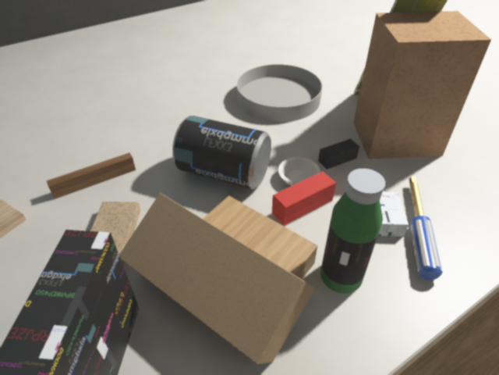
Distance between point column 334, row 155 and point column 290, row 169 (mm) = 60
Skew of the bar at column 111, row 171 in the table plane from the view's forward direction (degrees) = 59
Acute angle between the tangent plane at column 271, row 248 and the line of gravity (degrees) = 90
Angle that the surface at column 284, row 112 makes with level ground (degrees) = 89
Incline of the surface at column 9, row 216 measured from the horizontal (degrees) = 1
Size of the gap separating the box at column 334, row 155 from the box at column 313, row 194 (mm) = 41
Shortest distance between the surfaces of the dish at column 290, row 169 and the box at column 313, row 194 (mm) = 5
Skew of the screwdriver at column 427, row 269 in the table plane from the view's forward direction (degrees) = 10
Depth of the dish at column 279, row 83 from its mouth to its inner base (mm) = 23
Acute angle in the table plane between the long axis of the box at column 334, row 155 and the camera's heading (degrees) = 63
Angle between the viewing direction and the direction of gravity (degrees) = 46
